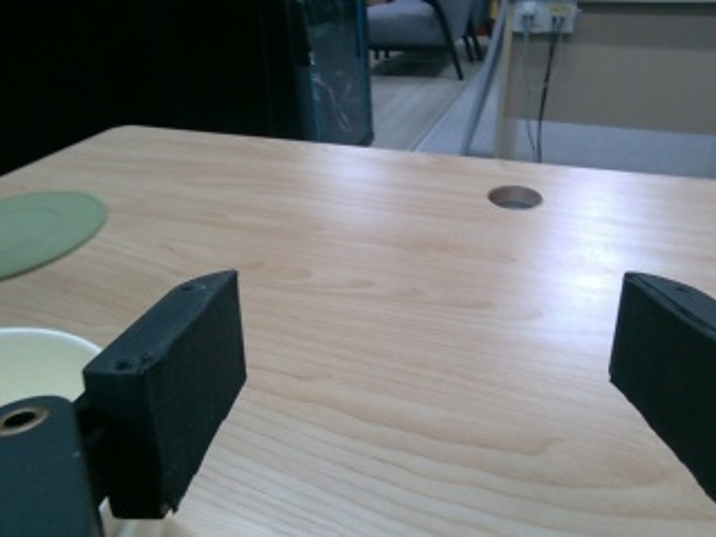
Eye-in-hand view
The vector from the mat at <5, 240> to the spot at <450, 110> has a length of 2.49 metres.
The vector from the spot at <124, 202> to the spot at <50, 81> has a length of 0.95 metres.
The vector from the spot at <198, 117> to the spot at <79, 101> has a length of 0.35 metres.
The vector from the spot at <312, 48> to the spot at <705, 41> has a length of 1.19 metres.
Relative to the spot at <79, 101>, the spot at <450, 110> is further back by 1.36 metres.
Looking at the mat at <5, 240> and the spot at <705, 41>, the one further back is the spot at <705, 41>.
